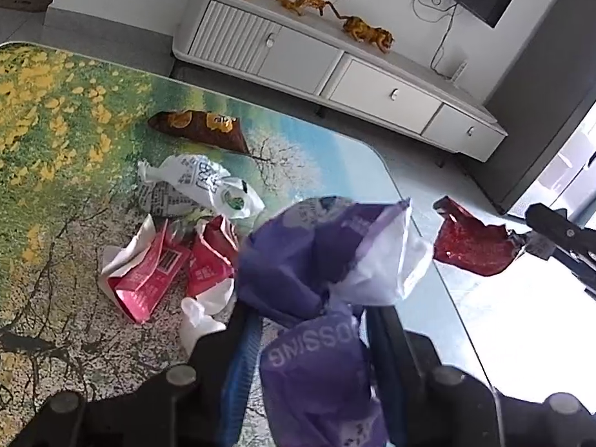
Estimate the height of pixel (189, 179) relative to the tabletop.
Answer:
2.0 in.
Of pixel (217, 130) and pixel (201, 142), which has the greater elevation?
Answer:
Pixel (217, 130).
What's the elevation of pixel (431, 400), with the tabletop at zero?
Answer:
7.2 in.
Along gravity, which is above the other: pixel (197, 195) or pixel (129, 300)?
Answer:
Pixel (197, 195).
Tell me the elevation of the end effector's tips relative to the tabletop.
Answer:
5.8 in.
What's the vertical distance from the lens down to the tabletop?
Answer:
9.5 in.
